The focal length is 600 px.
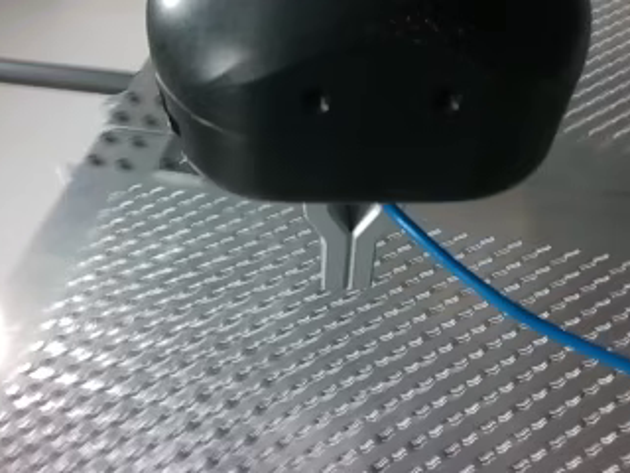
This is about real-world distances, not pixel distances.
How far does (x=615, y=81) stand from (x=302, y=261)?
0.344 m

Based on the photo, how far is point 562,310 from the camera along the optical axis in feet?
1.374

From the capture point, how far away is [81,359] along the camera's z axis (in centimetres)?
42.2

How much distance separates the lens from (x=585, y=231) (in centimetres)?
45.9

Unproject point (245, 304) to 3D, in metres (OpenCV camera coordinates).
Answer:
(-0.052, 0.050, 0.440)

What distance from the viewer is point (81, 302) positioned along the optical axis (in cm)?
45.2

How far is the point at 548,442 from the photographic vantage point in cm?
36.2

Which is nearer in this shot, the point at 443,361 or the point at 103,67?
the point at 443,361

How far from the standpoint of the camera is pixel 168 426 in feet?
1.262

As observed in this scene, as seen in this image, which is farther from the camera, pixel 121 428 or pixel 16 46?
pixel 16 46

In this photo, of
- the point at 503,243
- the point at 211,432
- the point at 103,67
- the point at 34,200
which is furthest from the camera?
the point at 103,67

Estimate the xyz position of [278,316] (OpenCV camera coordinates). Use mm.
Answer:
(-26, 58, 432)

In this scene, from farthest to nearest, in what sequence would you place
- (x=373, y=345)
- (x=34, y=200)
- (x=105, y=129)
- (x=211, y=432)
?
(x=105, y=129), (x=34, y=200), (x=373, y=345), (x=211, y=432)

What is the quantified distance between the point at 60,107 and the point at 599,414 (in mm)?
581

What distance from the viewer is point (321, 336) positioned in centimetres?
42.0

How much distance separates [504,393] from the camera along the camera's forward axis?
1.263ft

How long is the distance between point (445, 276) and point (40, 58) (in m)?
0.546

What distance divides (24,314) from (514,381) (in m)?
0.357

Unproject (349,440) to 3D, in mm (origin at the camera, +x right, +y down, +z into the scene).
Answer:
(22, 128, 372)

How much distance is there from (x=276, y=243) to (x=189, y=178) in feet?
0.362

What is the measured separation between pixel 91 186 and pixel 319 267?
225mm

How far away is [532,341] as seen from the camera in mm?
404

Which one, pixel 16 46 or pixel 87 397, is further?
pixel 16 46
